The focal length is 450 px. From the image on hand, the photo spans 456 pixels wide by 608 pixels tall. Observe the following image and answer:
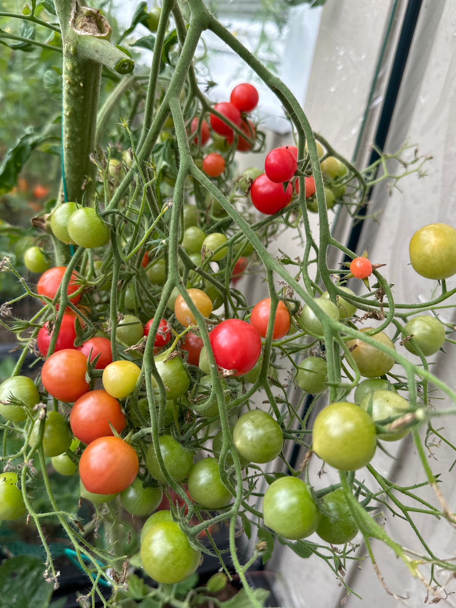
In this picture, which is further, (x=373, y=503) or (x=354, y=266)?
(x=373, y=503)

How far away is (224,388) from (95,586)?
151mm

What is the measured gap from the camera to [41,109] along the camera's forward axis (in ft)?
3.84

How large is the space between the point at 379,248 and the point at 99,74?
37cm

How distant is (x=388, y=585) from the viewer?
593 millimetres

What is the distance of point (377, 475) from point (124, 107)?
2.21 ft

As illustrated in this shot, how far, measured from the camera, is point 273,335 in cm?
31

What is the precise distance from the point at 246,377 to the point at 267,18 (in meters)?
0.68

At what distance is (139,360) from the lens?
35 cm

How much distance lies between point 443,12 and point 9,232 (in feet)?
2.12

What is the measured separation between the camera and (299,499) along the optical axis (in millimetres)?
227

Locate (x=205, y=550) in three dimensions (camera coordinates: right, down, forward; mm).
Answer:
(-14, 149, 269)

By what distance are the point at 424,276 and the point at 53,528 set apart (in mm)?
887

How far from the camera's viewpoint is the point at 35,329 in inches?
14.1

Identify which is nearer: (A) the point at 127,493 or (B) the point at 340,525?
(B) the point at 340,525

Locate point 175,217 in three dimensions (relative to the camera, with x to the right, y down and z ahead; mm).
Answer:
(-31, -51, 266)

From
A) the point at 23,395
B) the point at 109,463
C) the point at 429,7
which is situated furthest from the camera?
the point at 429,7

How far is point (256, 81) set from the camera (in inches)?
32.7

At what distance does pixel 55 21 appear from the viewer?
71cm

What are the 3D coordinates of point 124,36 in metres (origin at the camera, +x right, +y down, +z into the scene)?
(-0.12, -0.30, 0.50)

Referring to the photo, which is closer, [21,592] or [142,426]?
[142,426]

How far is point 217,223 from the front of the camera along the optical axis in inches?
16.6

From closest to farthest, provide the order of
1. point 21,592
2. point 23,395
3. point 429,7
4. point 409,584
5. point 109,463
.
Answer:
point 109,463
point 23,395
point 429,7
point 409,584
point 21,592
